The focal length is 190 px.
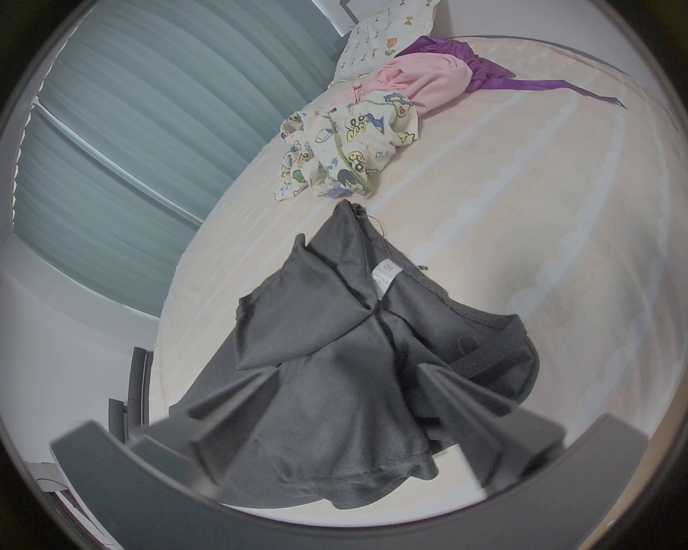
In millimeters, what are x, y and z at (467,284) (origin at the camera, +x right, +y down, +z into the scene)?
(84, 6, 112)

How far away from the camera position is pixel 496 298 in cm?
9.7

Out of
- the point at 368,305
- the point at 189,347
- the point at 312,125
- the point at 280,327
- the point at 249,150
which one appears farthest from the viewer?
the point at 249,150

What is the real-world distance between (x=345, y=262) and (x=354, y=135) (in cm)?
15.6

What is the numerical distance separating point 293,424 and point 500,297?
182mm

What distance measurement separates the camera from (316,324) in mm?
147

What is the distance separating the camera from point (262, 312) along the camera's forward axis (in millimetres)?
200

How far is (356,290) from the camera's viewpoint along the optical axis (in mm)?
146

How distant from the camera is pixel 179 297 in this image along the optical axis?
24.40 inches

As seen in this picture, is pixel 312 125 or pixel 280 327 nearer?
pixel 280 327

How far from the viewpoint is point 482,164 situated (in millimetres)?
134

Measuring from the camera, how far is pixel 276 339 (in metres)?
0.167

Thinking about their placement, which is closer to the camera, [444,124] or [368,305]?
[368,305]

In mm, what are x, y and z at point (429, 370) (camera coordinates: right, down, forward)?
(45, 50, 85)

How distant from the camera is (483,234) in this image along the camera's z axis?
4.57 inches

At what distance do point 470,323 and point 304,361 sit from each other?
5.00 inches

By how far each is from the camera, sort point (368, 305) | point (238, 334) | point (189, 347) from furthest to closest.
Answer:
point (189, 347)
point (238, 334)
point (368, 305)

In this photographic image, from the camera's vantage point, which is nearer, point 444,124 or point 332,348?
point 332,348

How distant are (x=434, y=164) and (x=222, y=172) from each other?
1.564 metres

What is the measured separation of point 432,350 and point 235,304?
11.50 inches

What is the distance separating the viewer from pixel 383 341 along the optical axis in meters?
0.120

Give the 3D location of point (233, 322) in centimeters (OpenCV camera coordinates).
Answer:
(-17.2, 7.3, 26.1)

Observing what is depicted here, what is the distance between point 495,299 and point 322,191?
0.227m
